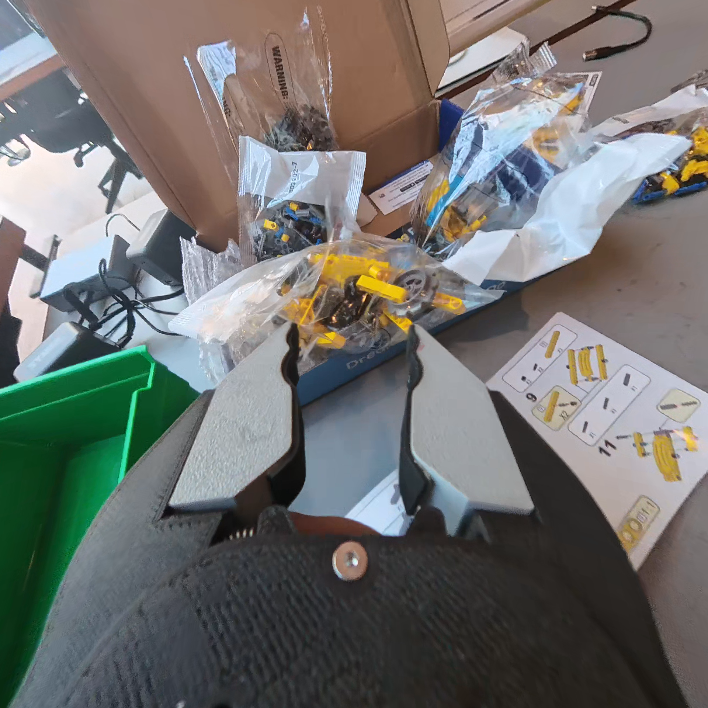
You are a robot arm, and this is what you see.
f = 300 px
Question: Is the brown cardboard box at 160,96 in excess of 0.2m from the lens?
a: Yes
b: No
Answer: a: Yes

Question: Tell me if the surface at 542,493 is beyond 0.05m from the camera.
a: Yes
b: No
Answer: a: Yes

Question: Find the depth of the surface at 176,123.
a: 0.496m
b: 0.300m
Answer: b: 0.300m

